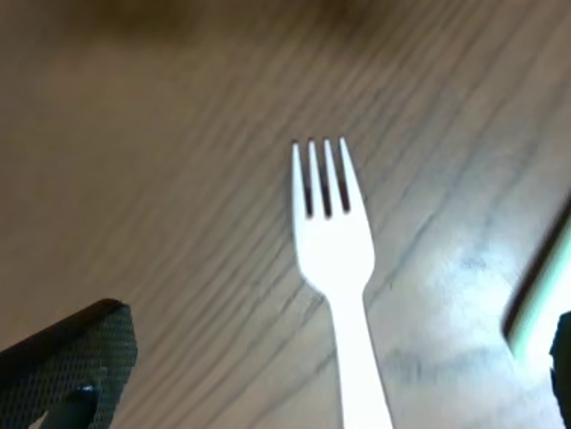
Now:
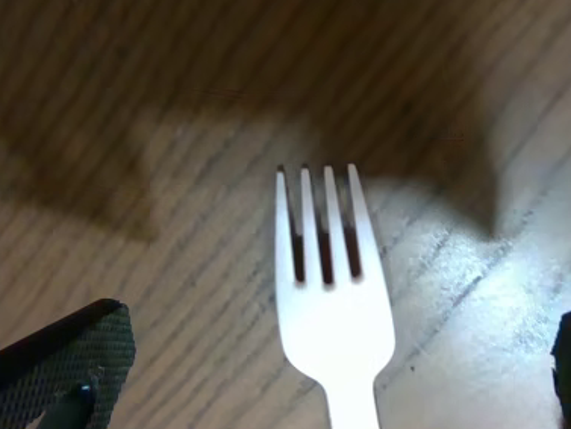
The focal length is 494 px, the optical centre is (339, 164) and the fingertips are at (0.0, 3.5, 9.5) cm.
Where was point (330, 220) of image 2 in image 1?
[329, 175]
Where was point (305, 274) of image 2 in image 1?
[313, 209]
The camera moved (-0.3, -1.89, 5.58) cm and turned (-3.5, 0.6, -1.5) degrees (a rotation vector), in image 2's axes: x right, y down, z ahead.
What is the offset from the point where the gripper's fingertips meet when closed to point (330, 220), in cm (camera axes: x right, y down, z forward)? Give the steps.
Match in image 1: (329, 175)
Lens distortion: small
With the camera's turn undone = (329, 175) rotated by (3.5, -0.6, 1.5) degrees = (324, 144)
Parallax in y = 144 - 220 = -76 px
Pixels from centre = 144 - 164 = -20 px
Depth = (focal length * move down - pixels from centre * move ahead) / parallax = (494 * (-1.89) - (-20) * 5.58) / (-76) = (-933.66 - (-111.6)) / (-76) = -822.06 / (-76) = 10.8 cm
Right of the camera = (x - centre x) * depth / focal length = (330 - 339) * 10.8 / 494 = -0.2 cm
Down from the camera = (y - centre y) * depth / focal length = (220 - 164) * 10.8 / 494 = 1.2 cm
Offset = (right, down, depth) - fingertips = (-0.2, 1.2, 10.8) - (0.0, 3.5, 9.5) = (-0.2, -2.3, 1.3) cm
Between the fingers? no
